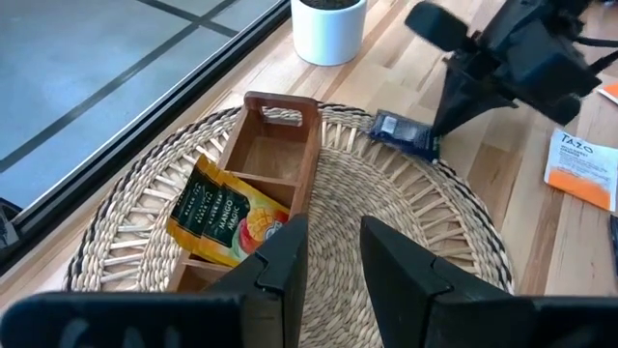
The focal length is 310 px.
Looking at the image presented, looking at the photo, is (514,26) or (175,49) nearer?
(514,26)

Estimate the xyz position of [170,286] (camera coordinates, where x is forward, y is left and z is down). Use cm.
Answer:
(20.9, 9.5, 7.4)

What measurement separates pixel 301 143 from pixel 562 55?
0.717 ft

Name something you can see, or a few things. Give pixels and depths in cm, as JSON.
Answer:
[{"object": "brown wooden divided tray", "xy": [275, 156], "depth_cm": 31.7}, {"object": "green-and-yellow sachet", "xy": [227, 213], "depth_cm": 22.9}]

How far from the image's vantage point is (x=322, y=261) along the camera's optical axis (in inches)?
10.53

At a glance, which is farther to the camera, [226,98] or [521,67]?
[226,98]

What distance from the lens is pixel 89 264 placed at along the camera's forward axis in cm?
26.8

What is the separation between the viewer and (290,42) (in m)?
0.437

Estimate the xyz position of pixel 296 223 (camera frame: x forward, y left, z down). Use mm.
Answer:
(96, 4, 14)

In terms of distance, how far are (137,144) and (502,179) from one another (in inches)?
15.14

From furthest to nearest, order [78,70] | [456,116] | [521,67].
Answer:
1. [78,70]
2. [456,116]
3. [521,67]

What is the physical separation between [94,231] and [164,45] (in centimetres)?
186.8

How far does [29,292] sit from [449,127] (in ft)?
1.340

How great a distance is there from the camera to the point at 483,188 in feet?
1.009

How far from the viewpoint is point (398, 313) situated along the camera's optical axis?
0.241 ft

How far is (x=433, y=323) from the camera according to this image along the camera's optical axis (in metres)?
0.058

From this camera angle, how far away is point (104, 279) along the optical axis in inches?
10.30

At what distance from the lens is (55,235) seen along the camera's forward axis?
0.285 metres
